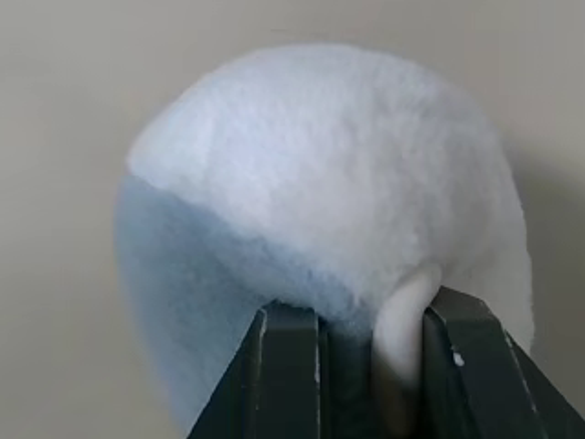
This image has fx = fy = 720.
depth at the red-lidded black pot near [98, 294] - no red-lidded black pot in this image
the white-blue fluffy ball near [320, 209] camera range - 3.3 inches
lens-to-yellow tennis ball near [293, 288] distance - not in the image
